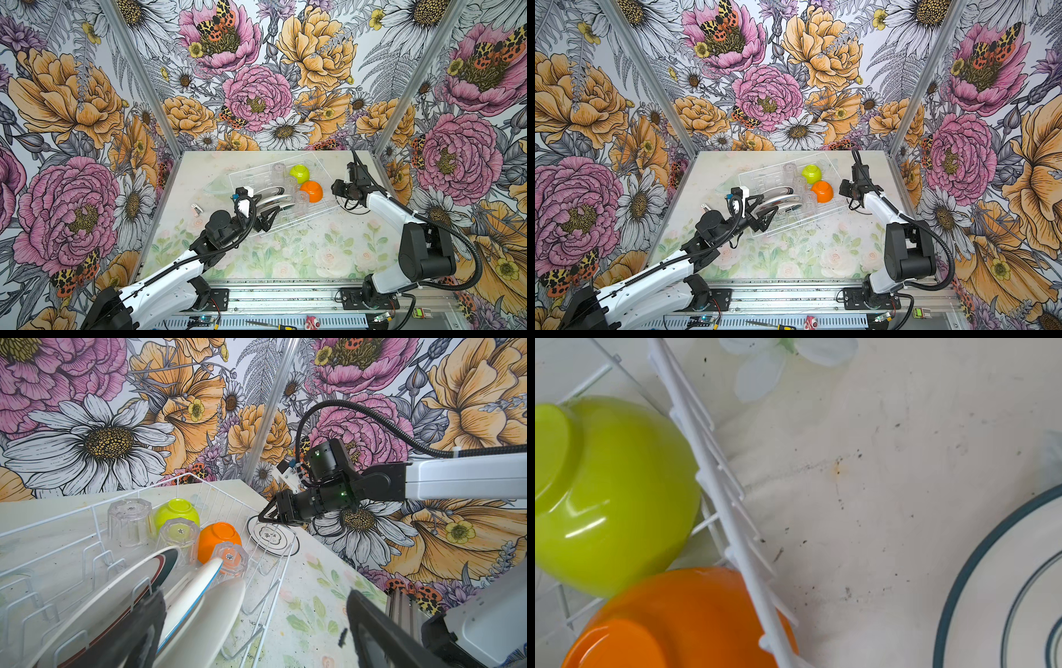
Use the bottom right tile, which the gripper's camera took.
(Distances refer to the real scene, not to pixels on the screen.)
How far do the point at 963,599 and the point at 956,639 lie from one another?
17 mm

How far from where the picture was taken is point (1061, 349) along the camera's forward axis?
210mm

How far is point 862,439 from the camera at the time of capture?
0.238m

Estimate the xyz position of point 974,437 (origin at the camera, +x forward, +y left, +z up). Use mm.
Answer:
(211, -98, 33)

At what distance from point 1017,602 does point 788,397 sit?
0.182 metres

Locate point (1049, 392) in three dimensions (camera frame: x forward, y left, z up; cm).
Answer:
(20.4, -13.4, 5.4)

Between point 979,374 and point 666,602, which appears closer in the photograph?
point 666,602

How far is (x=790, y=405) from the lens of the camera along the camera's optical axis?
0.267m

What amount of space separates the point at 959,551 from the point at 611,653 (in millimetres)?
165

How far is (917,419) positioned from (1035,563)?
0.333 ft

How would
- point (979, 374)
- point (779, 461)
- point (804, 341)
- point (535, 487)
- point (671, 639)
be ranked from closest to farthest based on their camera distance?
point (671, 639) → point (535, 487) → point (979, 374) → point (779, 461) → point (804, 341)

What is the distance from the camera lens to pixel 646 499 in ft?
0.687

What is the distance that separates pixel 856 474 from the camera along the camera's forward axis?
231 mm

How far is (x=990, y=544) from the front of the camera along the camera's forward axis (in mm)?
170

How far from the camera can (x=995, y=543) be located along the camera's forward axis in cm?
17.0

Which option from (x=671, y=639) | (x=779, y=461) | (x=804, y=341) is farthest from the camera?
(x=804, y=341)

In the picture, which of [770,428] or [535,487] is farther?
[770,428]

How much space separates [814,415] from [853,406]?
0.026 metres

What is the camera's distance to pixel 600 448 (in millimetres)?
207

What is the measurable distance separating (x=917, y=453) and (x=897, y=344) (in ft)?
0.232

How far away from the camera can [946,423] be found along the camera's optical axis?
220 mm

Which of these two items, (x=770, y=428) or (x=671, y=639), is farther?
(x=770, y=428)

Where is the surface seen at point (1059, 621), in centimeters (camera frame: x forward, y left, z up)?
(16.0, -12.1, -5.0)
